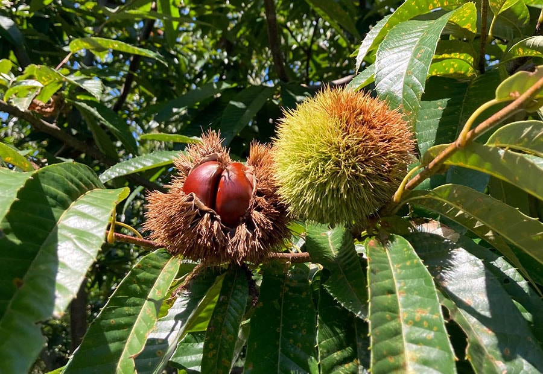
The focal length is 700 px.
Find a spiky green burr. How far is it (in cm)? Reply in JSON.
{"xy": [341, 157], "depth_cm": 28.4}
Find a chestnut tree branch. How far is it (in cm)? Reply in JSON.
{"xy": [158, 245], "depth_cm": 32.4}
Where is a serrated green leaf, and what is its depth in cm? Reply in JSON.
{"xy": [408, 61], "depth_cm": 29.9}
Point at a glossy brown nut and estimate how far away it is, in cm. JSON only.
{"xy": [233, 193], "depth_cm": 31.0}
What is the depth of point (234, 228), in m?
0.308
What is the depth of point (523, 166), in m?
0.251
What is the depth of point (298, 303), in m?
0.303
